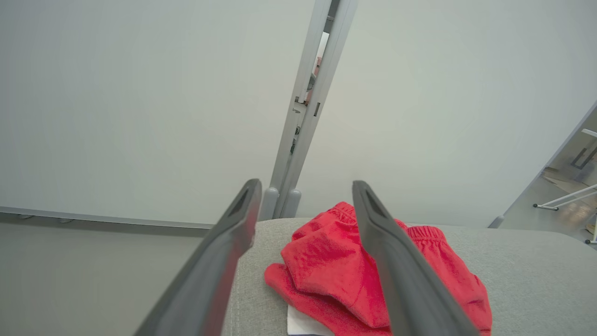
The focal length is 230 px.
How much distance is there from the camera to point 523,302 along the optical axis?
1.100 ft

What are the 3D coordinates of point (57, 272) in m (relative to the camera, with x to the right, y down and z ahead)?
(-0.608, 0.219, 0.537)

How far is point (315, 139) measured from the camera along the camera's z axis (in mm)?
616

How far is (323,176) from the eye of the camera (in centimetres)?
68.7

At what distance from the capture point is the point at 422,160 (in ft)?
2.337

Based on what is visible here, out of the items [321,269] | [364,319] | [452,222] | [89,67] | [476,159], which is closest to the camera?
[364,319]

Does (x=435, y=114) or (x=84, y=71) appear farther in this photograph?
(x=435, y=114)

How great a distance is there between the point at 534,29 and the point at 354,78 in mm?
496

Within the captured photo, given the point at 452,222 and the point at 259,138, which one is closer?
the point at 259,138

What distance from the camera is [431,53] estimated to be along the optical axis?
54.1 cm

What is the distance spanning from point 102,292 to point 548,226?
2.551 metres

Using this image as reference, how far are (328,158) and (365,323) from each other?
1.653 ft

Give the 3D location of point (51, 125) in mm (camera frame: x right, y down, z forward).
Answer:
(-555, -135, 479)

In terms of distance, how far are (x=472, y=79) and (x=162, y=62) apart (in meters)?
0.761

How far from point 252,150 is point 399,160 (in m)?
0.445

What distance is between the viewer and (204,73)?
1.599 feet

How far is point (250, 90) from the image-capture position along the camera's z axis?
524 mm

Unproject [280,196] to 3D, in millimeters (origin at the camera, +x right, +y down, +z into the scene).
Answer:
(-57, 32, 699)

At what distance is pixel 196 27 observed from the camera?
0.441 m

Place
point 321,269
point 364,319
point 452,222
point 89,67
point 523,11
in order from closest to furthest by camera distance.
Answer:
point 364,319
point 321,269
point 89,67
point 523,11
point 452,222

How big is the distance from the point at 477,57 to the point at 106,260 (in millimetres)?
1122

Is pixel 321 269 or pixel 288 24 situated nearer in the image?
pixel 321 269

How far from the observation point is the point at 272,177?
2.165 feet
